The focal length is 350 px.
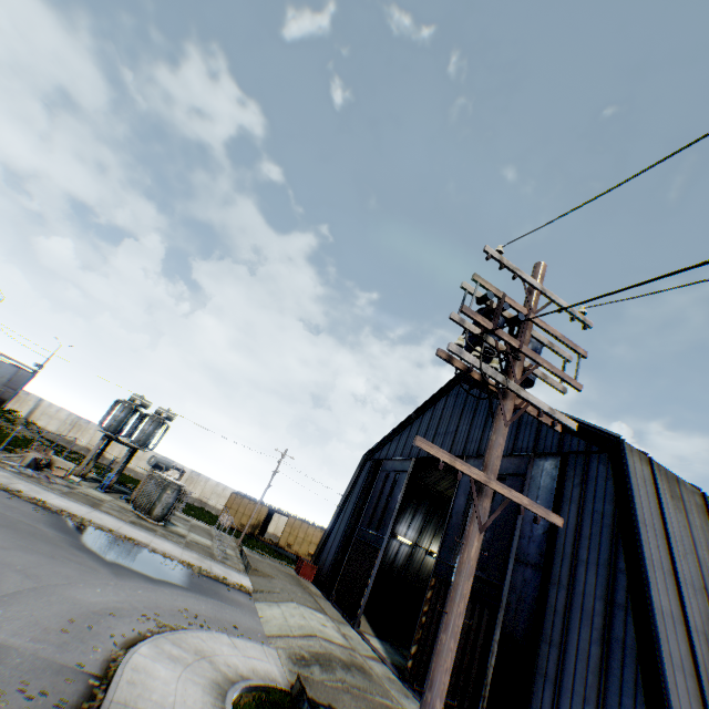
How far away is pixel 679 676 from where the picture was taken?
8859 millimetres

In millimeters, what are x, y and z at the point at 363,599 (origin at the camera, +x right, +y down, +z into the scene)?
(563, 14677, 21203)

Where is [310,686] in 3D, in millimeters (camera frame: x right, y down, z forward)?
(-1354, 10266, 10969)

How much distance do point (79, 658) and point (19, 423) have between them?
1481 inches

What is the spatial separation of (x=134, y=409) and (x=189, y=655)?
2330 cm

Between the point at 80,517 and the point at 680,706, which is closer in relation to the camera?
the point at 680,706

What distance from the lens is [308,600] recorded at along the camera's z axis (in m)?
21.7

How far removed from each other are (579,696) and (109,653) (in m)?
13.0

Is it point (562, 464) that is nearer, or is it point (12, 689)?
point (12, 689)

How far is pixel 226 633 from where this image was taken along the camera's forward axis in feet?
43.3

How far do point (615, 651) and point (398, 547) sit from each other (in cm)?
2541

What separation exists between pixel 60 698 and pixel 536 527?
14.8 metres

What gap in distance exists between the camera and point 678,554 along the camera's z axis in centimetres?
1109

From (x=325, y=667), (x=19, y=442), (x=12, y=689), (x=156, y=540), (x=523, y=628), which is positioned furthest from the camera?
(x=19, y=442)

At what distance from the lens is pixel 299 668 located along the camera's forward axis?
42.0ft

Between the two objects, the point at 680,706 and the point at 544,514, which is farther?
the point at 680,706

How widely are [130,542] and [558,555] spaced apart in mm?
20556

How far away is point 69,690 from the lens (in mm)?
7445

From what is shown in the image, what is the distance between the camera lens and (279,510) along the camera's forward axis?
42.7 m

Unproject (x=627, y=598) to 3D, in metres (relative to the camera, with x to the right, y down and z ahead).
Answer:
(7.91, 7.08, 10.27)

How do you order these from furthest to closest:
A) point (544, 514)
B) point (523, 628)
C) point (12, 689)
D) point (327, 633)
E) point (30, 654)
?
point (327, 633)
point (523, 628)
point (30, 654)
point (12, 689)
point (544, 514)

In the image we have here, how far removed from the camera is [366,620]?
23891mm

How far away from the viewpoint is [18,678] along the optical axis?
714cm
